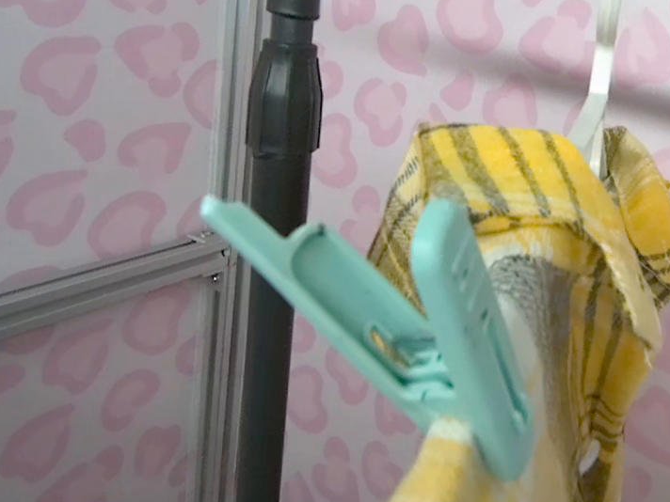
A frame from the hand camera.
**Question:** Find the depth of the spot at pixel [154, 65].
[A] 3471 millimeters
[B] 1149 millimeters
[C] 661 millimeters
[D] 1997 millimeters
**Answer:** C

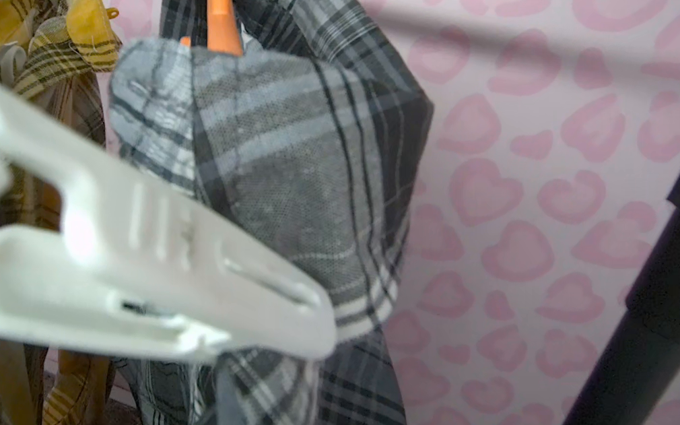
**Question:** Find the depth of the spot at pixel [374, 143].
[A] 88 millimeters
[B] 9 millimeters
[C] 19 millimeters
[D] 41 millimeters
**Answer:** A

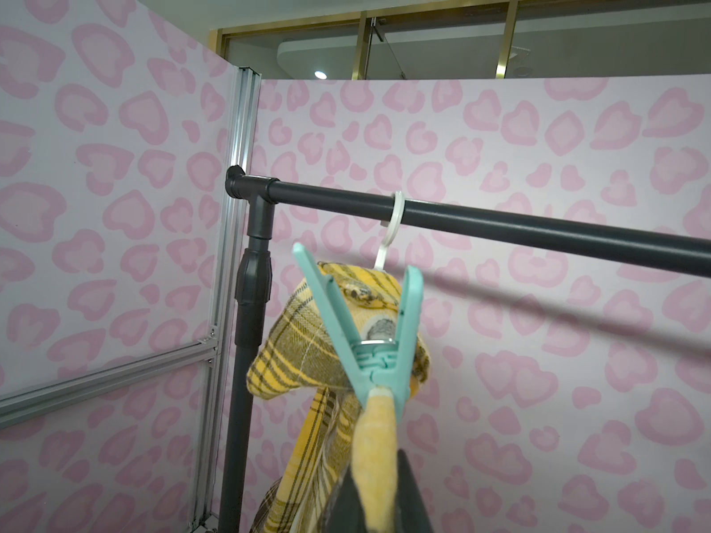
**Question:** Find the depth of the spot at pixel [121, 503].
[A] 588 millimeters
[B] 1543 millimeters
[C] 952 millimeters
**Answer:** A

